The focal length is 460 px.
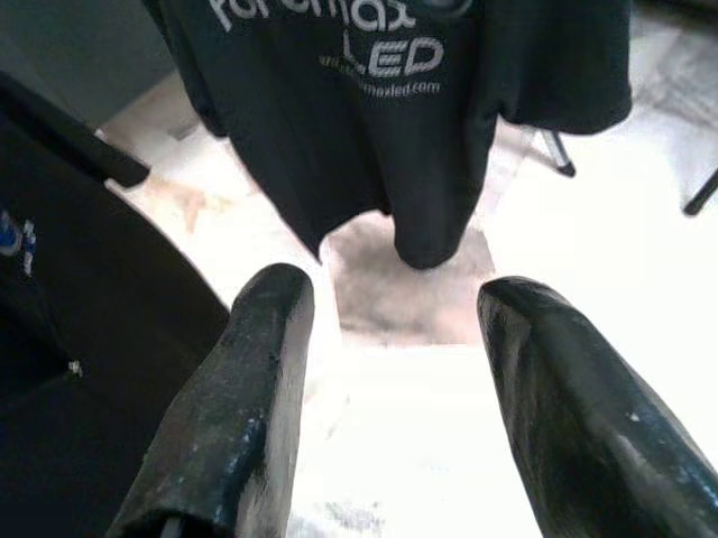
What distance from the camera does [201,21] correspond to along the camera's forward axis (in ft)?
1.26

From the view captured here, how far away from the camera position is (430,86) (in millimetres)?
390

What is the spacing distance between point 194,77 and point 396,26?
0.715 feet

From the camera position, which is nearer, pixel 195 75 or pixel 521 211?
pixel 195 75

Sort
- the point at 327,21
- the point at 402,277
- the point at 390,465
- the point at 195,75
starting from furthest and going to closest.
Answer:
the point at 402,277, the point at 390,465, the point at 195,75, the point at 327,21

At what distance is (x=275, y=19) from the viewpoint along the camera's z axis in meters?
0.38

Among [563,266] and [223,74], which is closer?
[223,74]

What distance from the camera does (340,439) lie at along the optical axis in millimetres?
726

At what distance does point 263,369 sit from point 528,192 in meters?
0.92

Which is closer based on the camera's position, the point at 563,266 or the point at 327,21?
the point at 327,21

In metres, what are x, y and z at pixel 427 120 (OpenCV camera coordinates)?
(0.061, -0.138, 0.424)

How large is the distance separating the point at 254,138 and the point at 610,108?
34.4 cm

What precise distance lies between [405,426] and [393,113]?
0.50 m

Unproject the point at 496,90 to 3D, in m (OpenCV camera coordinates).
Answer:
(0.113, -0.152, 0.385)

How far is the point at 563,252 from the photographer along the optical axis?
0.83m

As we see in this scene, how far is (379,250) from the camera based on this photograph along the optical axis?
0.87 m

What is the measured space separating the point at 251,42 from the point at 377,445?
1.923 ft

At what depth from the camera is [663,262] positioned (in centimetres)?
80.8

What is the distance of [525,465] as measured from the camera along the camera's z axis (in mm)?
75

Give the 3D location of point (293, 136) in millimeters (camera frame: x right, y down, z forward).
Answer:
(-75, -143, 491)

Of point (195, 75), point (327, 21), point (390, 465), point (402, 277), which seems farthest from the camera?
point (402, 277)

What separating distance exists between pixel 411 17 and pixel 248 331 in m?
0.34

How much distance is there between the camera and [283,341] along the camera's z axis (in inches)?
2.73
